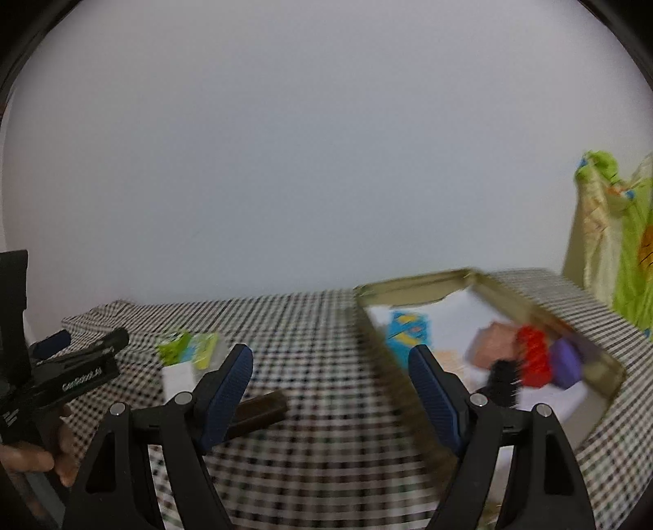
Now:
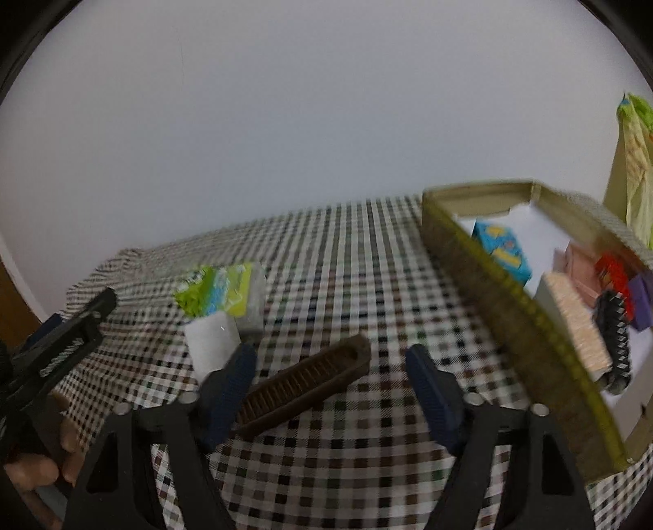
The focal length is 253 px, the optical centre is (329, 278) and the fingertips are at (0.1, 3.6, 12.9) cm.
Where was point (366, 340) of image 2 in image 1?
[288, 397]
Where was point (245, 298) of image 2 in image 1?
[209, 358]
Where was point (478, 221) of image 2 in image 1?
[396, 311]
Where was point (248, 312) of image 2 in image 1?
[210, 367]
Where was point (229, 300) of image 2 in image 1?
[197, 357]
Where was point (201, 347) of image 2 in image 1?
[173, 384]
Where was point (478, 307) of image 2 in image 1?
[385, 379]
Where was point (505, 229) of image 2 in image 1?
[419, 316]
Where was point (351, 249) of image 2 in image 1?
[297, 331]
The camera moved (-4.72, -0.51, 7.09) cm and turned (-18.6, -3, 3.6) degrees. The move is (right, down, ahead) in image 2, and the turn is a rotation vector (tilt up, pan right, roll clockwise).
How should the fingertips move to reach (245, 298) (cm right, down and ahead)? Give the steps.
Match in image 1: (209, 358)
Lens distortion: too large to triangulate
Depth: about 19.1 cm
Right of the camera: about -6.7 cm
Down from the camera: about 1.6 cm
Offset = (right, down, depth) - fingertips = (-6.7, 1.6, 19.1) - (0.1, 3.6, 12.9) = (-6.8, -2.0, 6.2) cm
Between the fingers? no
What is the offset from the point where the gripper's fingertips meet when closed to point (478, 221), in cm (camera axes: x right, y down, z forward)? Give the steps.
Match in image 1: (396, 311)
Lens distortion: too large to triangulate
Depth: about 19.1 cm
Right of the camera: about 13.1 cm
Down from the camera: about -5.0 cm
Offset = (right, down, depth) - fingertips = (13.1, -5.0, 19.1) - (0.1, 3.6, 12.9) = (13.0, -8.6, 6.2) cm
Between the fingers? no
